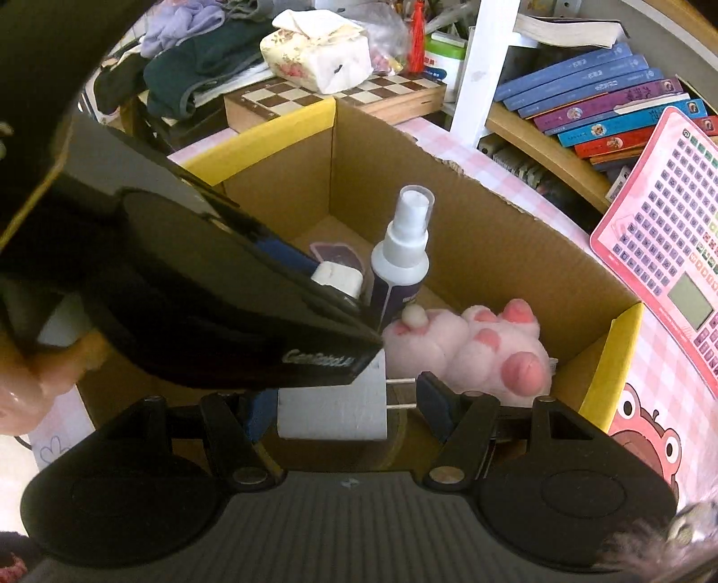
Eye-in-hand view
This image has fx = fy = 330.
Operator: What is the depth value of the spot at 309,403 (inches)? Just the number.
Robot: 5.1
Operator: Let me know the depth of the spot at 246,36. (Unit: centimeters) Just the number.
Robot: 38.2
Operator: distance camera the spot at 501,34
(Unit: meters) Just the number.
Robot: 0.267
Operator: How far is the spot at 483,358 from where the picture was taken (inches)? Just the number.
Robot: 6.1
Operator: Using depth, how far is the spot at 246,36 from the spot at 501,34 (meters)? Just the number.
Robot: 0.365
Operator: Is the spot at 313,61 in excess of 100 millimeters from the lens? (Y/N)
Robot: Y
